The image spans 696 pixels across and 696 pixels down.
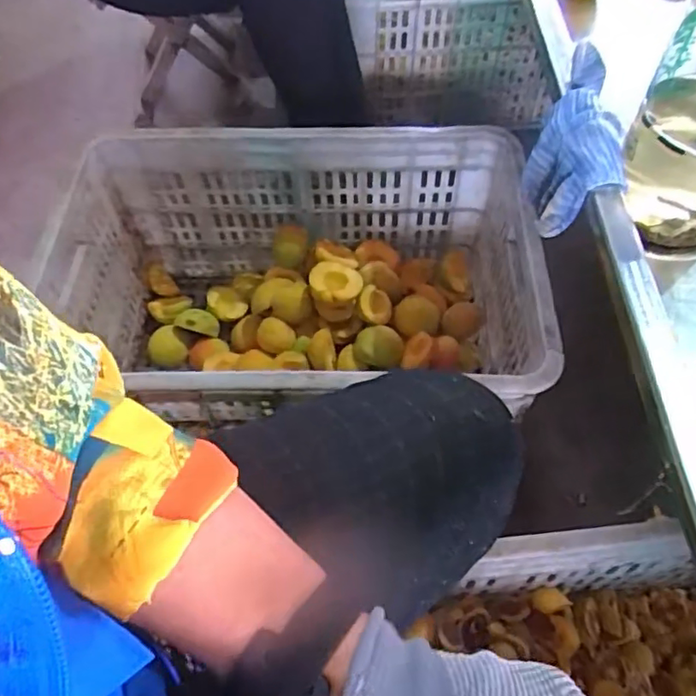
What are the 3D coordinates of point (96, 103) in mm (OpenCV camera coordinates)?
(-520, -506, 1236)

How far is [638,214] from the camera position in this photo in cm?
45.4

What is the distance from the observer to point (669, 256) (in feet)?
1.419

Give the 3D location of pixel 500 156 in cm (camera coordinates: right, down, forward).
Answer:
(18.2, -22.8, 71.4)

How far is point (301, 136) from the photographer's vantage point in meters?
0.714

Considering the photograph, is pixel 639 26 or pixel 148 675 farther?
pixel 639 26

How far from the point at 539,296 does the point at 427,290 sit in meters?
0.248

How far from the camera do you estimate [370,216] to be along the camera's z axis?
0.815 m

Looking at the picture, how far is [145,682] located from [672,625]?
568 mm

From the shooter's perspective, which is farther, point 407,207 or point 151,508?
point 407,207

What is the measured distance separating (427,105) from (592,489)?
707mm

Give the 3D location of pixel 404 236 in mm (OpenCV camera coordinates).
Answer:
(78, -156, 839)

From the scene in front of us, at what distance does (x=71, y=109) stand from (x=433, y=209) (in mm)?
892

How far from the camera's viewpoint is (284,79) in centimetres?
101.0

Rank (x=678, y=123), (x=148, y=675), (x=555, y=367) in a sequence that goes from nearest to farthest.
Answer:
(x=148, y=675), (x=678, y=123), (x=555, y=367)

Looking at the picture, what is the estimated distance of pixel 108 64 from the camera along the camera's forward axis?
1.242 meters

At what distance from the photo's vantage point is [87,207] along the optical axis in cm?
70.0

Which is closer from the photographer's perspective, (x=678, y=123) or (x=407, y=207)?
(x=678, y=123)

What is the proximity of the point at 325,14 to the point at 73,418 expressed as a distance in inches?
32.26

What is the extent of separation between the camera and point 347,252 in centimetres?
83.6

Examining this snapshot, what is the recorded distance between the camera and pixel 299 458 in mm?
375

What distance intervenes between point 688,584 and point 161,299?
764 mm

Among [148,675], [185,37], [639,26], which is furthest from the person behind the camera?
[185,37]
